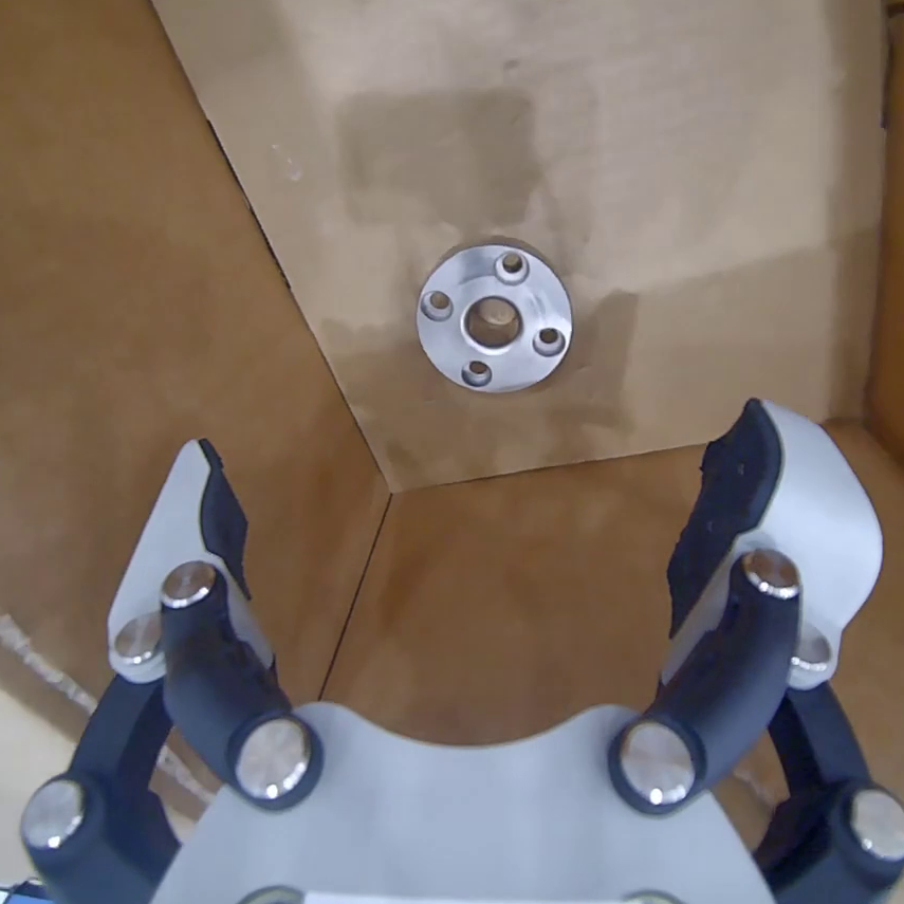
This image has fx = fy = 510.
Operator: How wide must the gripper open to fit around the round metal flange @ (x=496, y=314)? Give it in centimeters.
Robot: 5.5cm
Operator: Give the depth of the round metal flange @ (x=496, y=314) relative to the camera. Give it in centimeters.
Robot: 18.5cm
